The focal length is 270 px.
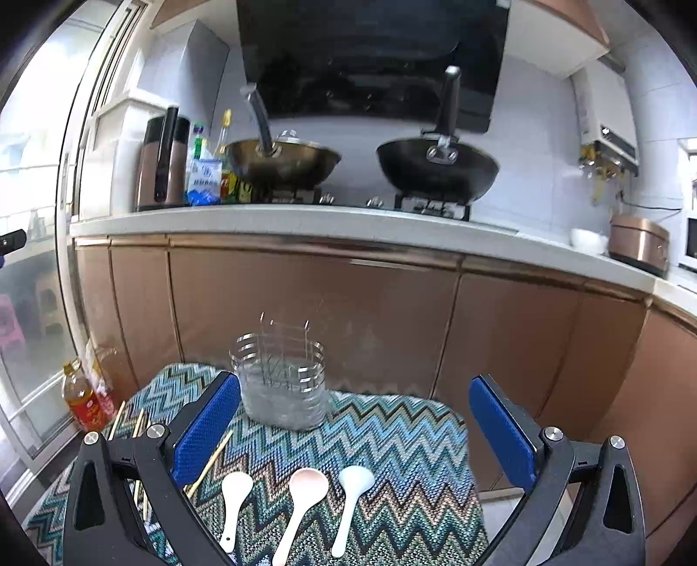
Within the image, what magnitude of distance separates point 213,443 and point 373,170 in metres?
0.988

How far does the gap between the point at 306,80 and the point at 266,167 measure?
0.460 meters

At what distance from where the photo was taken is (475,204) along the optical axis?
0.904 meters

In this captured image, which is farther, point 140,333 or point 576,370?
point 140,333

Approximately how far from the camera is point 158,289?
0.492 m

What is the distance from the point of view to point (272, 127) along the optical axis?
0.888m

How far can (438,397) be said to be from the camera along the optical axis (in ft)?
1.631

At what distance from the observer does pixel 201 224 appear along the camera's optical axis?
1.408ft

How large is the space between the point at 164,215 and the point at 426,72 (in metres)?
0.874

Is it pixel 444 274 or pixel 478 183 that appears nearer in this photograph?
pixel 444 274

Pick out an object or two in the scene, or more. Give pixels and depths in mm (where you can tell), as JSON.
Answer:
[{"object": "brown appliance", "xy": [164, 161], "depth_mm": 443}, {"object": "brass wok", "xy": [283, 163], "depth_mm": 580}, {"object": "oil bottle", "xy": [83, 401]}, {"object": "kitchen counter", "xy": [305, 222], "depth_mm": 411}, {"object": "white spoon", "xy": [351, 492], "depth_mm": 275}, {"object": "pink spoon", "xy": [301, 496], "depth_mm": 265}]

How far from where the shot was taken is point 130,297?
1.681 ft

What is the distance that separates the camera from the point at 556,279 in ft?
1.300

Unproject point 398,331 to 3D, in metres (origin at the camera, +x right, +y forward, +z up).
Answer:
(0.077, 0.461, -0.060)

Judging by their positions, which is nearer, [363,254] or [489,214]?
[363,254]

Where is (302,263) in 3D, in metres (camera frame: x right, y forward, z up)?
(-0.087, 0.439, 0.056)

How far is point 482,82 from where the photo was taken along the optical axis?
60.7cm

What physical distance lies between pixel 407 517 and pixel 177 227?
24.28 inches
